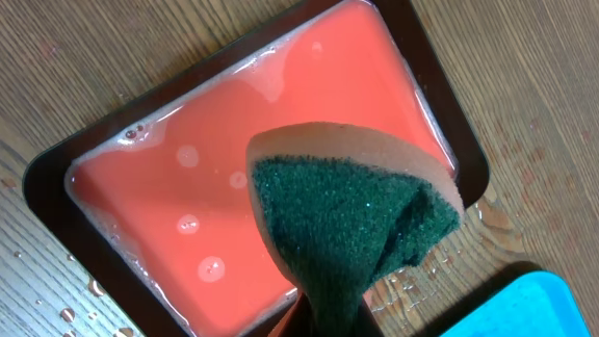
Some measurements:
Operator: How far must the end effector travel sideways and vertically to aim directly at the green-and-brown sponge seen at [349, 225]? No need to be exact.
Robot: Just 1 centimetre right and 3 centimetres up.
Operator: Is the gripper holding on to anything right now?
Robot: Yes, it is pinching a sponge with a dark green scrubbing side and a tan side.
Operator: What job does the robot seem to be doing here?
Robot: Wetting or wiping with a sponge
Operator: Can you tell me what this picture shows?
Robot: A bent green and tan sponge is held above a dark-rimmed tray with a wet red surface on a wooden table, with water drops around it and part of a bright blue object in the corner.
